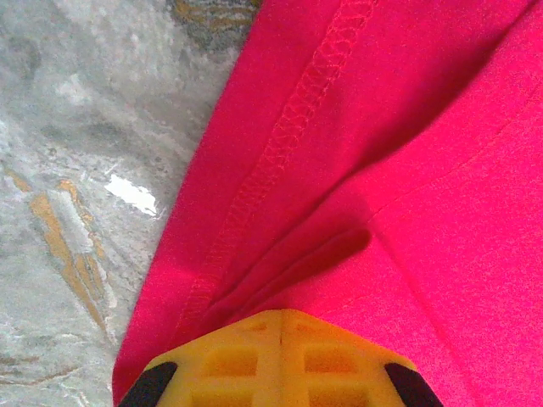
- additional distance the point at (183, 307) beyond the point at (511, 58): 2.7 centimetres
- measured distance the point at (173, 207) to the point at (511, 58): 8.3 centimetres
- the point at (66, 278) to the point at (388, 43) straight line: 10.2 centimetres
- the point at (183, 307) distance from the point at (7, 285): 4.9 centimetres
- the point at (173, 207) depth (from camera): 8.4 centimetres
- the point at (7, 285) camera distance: 9.2 centimetres
